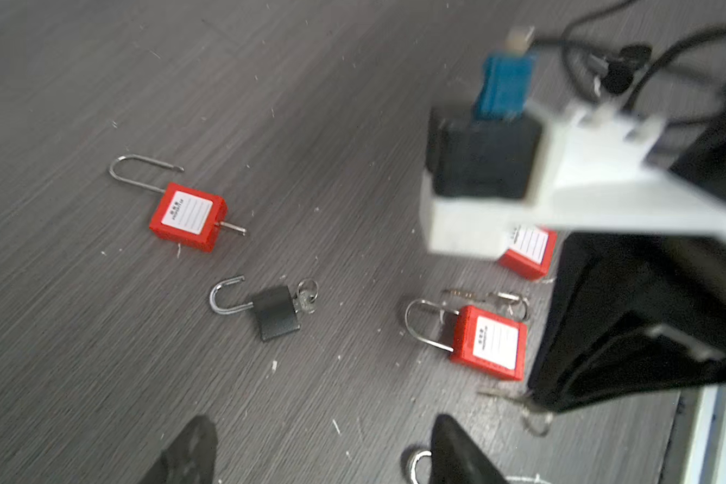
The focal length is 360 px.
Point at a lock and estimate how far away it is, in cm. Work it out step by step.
Pixel: (274, 306)
Edge pixels: (210, 305), (313, 311)
Apparent size = √((313 - 210)² + (311 - 305)²) = 103 px
True size ≈ 7.8 cm
Distance = focal length · true size / apparent size = 360 · 7.8 / 103 = 27.3 cm
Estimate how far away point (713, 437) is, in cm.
26.7
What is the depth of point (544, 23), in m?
0.419
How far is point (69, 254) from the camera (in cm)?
28.1
